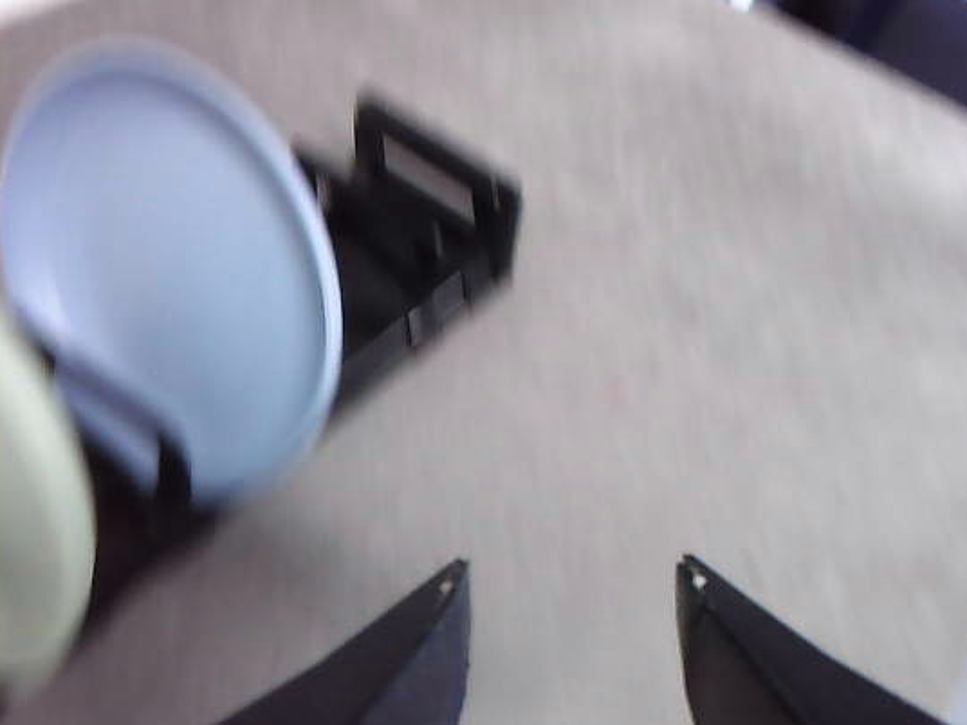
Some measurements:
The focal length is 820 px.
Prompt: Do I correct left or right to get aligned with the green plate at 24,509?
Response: Left.

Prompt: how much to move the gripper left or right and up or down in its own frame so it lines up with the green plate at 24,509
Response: 20.4 cm left, 6.7 cm down.

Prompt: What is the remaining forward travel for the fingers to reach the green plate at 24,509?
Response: ~16.0 cm.

